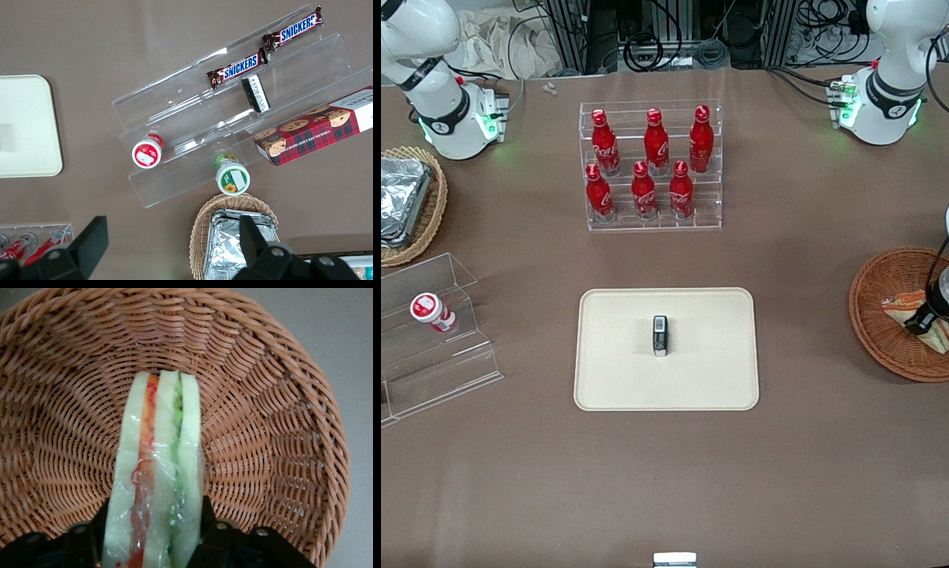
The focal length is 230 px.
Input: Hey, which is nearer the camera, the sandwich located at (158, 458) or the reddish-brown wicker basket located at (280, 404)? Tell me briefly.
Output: The sandwich is closer.
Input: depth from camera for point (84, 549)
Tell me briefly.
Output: Around 3.6 inches.
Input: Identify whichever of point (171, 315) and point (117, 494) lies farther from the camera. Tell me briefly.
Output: Point (171, 315) sits farther back.
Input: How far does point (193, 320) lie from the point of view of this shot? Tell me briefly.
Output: Around 6.2 inches.
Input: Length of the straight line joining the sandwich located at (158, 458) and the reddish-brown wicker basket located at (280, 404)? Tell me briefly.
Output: The distance is about 4.1 inches.
